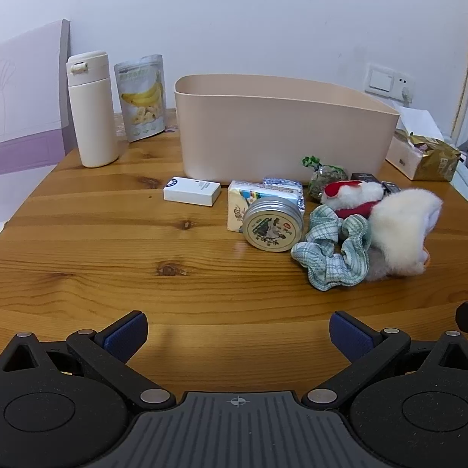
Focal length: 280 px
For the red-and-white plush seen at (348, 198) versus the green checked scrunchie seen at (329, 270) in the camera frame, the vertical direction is up.
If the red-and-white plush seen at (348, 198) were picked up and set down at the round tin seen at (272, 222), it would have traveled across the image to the left.
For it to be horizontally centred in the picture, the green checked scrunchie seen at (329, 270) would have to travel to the left.
